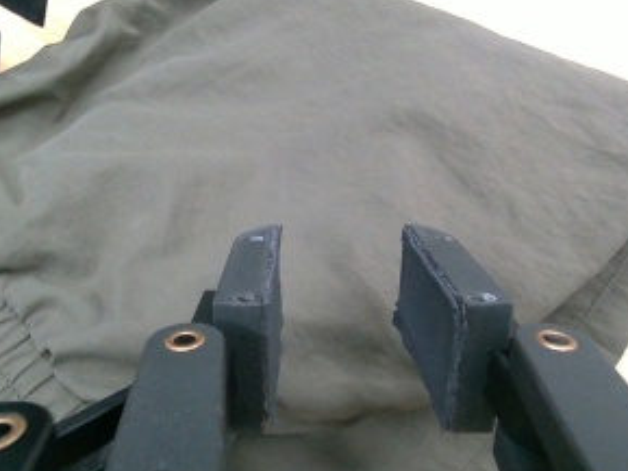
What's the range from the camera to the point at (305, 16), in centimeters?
23.7 centimeters
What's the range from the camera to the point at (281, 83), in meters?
0.218 meters
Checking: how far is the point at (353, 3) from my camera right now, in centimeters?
23.7 centimeters
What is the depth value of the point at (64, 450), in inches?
2.3 inches
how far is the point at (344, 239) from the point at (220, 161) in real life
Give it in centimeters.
6.7 centimeters
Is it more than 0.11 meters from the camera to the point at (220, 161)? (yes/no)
yes
